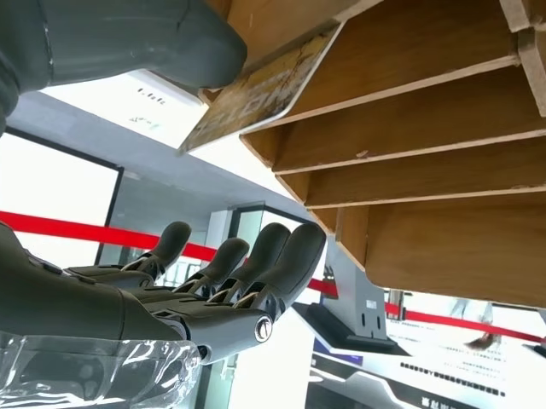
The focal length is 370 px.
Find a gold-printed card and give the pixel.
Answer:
[264, 83]

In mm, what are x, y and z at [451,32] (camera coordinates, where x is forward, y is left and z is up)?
(105, -48, 47)

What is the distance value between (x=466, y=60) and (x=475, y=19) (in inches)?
0.50

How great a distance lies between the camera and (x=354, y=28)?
5.27 inches

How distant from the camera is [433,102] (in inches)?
4.99

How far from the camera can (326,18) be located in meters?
0.105

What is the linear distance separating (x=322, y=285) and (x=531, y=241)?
1.405 m

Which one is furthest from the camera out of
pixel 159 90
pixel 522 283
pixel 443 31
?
pixel 159 90

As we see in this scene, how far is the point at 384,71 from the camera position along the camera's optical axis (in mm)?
116

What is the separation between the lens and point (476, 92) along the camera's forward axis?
118mm

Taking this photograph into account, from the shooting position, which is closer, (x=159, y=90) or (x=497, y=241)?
(x=497, y=241)

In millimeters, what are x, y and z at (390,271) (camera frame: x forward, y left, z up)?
(196, -60, -35)

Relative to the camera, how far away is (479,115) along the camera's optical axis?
11.4 cm

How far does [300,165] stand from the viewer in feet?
0.520

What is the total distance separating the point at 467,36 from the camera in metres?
0.101

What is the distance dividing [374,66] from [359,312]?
4.591ft

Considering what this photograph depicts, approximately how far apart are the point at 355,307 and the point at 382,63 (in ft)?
4.541

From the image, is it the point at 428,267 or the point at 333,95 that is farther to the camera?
the point at 428,267
